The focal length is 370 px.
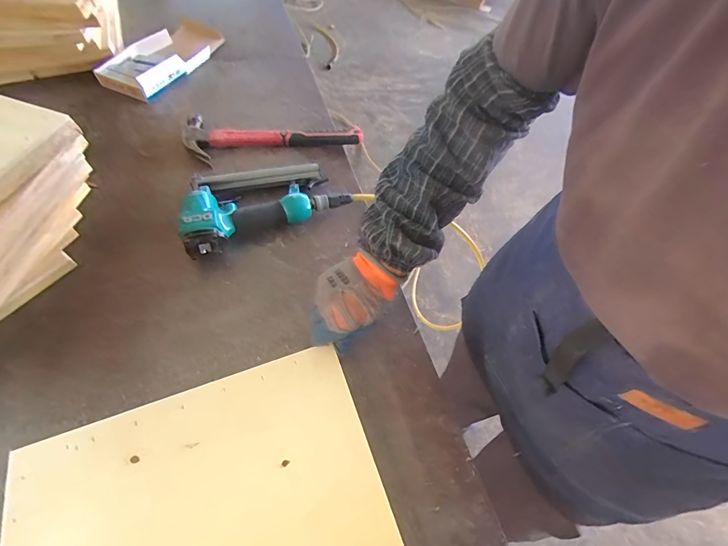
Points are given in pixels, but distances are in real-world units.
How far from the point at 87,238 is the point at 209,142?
257 millimetres

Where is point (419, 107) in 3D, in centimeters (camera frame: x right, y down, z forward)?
(32.1, -96.5, 214.3)

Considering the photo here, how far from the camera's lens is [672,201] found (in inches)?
9.22

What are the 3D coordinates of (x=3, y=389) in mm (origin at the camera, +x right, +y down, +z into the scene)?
(-449, 145, 465)

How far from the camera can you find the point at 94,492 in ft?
1.273

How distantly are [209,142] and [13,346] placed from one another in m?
0.423

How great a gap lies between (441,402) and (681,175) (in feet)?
1.170

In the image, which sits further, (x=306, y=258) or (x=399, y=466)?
(x=306, y=258)

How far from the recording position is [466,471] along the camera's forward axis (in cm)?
44.5

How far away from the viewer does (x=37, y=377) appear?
477mm

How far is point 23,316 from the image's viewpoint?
0.517 meters

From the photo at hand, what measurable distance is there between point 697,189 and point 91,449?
1.924 feet

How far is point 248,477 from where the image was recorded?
411 mm

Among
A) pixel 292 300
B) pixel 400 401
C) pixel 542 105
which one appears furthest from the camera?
pixel 292 300

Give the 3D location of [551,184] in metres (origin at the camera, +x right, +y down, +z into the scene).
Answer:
(0.901, -0.424, 1.767)

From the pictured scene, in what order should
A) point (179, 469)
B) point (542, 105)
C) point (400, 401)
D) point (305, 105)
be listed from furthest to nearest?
point (305, 105), point (400, 401), point (179, 469), point (542, 105)

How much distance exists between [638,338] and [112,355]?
0.587m

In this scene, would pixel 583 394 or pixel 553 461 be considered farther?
pixel 553 461

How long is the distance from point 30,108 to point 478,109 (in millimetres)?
486

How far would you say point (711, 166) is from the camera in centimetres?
20.8

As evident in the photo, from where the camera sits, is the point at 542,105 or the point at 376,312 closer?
the point at 542,105

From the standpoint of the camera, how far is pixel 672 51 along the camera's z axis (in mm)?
213

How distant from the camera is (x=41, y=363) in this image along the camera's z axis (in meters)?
0.486
